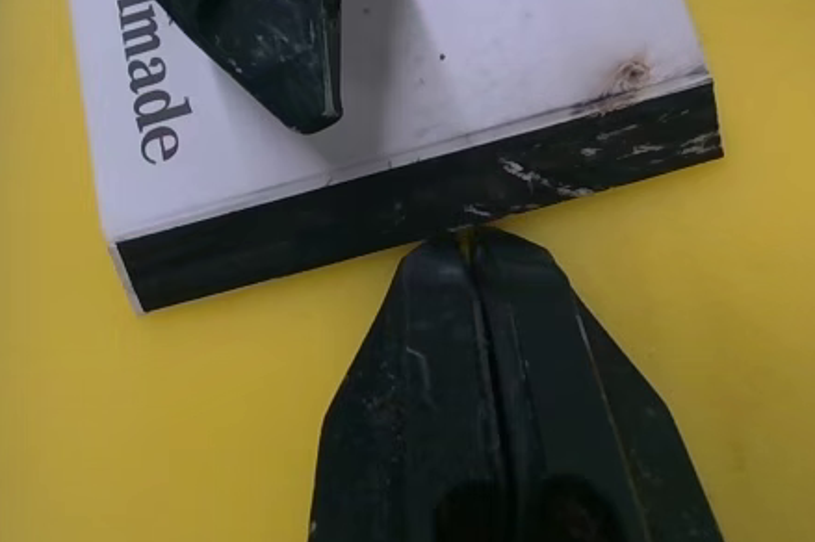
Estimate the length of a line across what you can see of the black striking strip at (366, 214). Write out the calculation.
Actual size ~ 8.5 cm
Endpoints: (130, 279), (717, 119)
Size in pixels = sqrt((717 - 130)**2 + (279 - 119)**2) = 608 px
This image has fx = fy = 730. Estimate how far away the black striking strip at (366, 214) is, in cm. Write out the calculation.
Depth = focal length * actual size / size in pixels = 730 * 8.5 / 608 = 10.2 cm
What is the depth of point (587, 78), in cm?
9.8
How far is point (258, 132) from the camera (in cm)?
10.3
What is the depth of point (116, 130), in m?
0.11
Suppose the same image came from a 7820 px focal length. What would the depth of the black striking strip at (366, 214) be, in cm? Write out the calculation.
Depth = focal length * actual size / size in pixels = 7820 * 8.5 / 608 = 109.3 cm
